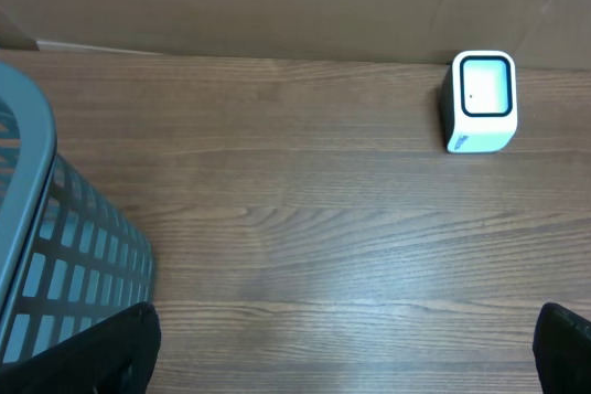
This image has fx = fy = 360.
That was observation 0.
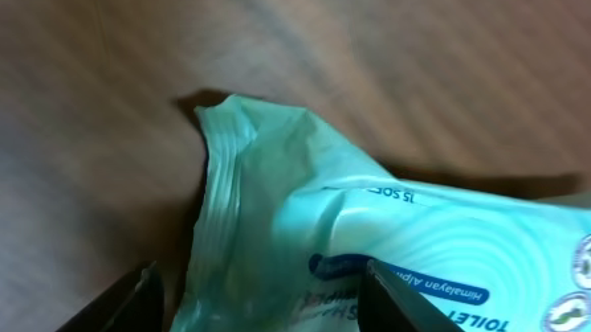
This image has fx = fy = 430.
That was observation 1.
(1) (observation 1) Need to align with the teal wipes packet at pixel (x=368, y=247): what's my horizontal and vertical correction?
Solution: 2.6 cm right; 0.4 cm up.
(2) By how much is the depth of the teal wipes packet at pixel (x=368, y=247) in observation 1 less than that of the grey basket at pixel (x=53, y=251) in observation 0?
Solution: 13.8 cm.
